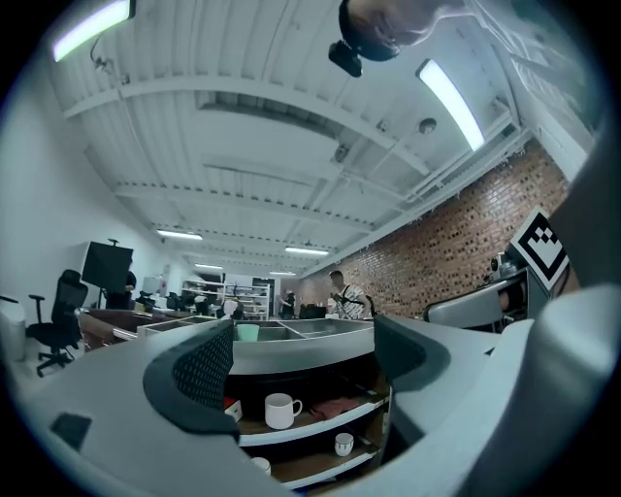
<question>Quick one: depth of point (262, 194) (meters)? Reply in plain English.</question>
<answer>Close to 2.46 metres.</answer>
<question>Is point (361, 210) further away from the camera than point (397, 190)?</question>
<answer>Yes</answer>
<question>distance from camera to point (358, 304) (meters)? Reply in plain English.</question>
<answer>Looks like 1.73 metres.</answer>
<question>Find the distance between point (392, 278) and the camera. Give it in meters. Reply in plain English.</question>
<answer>Close to 2.81 metres.</answer>
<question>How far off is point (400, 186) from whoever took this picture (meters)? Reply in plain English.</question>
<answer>That's 2.23 metres.</answer>
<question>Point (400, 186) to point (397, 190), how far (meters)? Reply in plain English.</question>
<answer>They're about 0.10 metres apart.</answer>
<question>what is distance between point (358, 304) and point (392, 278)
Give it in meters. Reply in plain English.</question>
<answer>It's about 1.57 metres.</answer>
